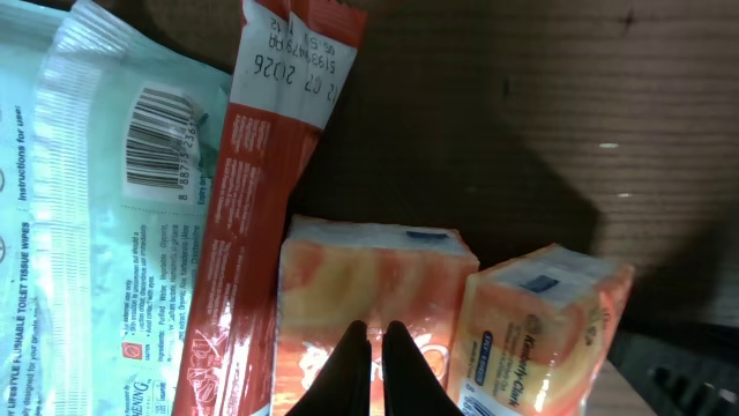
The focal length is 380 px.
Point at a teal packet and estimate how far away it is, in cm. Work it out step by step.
Pixel: (132, 103)
Edges: (38, 201), (202, 230)
Size in the image = sqrt((202 - 38)^2 + (230 - 201)^2) = 167 px
Real size ≈ 3.9 cm
Depth = focal length * real size / size in the image = 380 * 3.9 / 167 = 8.9 cm
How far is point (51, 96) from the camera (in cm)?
8.5
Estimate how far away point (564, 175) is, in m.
0.118
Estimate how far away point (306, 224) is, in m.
0.107
